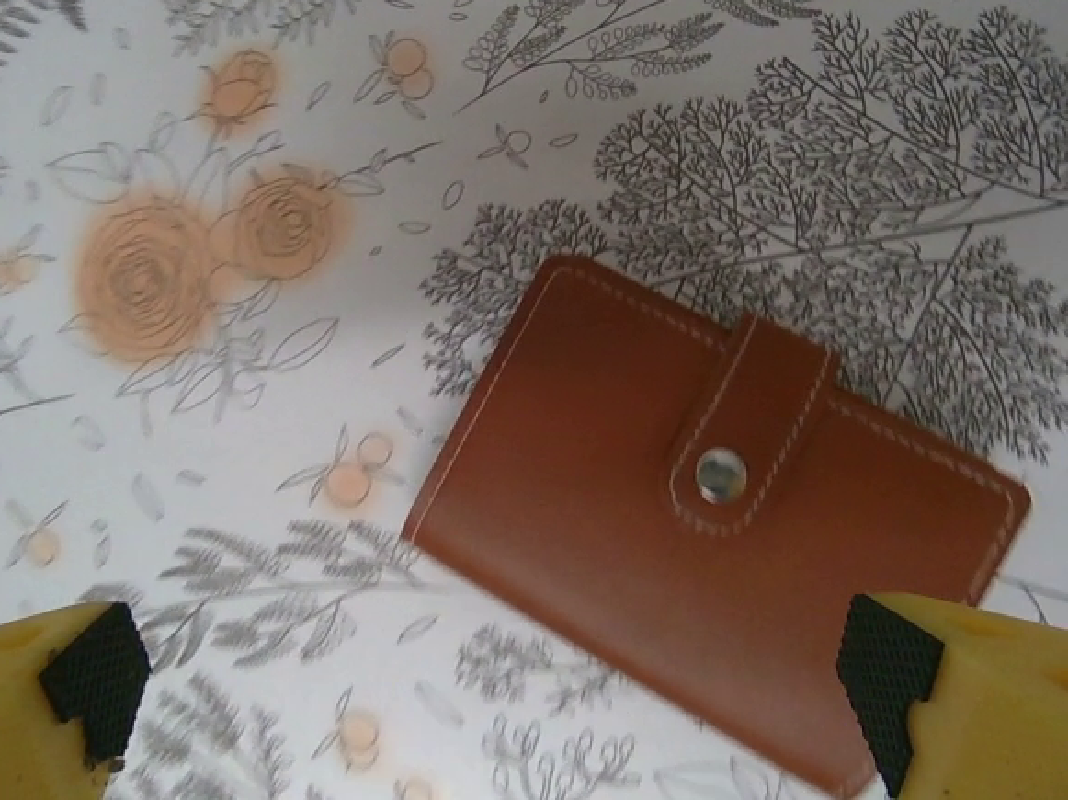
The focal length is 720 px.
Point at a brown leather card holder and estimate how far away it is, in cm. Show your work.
Pixel: (660, 479)
Opposite edges: (619, 668), (814, 343)
Size in pixels = √((814 - 619)² + (668 - 343)²) = 379 px
Physical size ≈ 7.8 cm
Depth = focal length · physical size / size in pixels = 720 · 7.8 / 379 = 14.8 cm
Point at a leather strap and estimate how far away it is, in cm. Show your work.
Pixel: (760, 403)
Opposite edges: (695, 528), (795, 335)
Size in pixels = √((795 - 695)² + (528 - 335)²) = 217 px
Physical size ≈ 4.4 cm
Depth = focal length · physical size / size in pixels = 720 · 4.4 / 217 = 14.6 cm
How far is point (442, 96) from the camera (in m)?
0.177
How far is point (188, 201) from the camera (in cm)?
18.9
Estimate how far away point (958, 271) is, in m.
0.155
